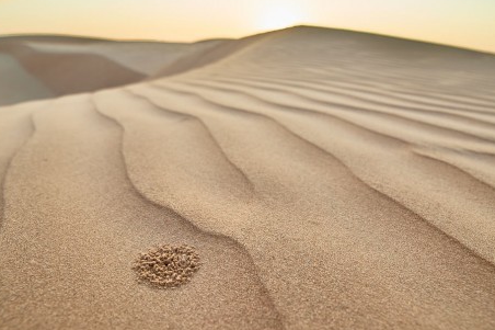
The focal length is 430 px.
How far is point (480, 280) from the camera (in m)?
0.358
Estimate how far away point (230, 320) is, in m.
0.318
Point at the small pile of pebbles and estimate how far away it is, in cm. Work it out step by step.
Position in the image: (167, 265)
Opposite edges: (134, 270), (198, 261)
Size in pixels = √((198 - 134)² + (270 - 261)²) = 65 px
Physical size ≈ 5.8 cm
Distance from the camera = focal length × physical size / size in pixels = 430 × 5.8 / 65 = 38.4 cm
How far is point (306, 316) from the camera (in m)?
0.319
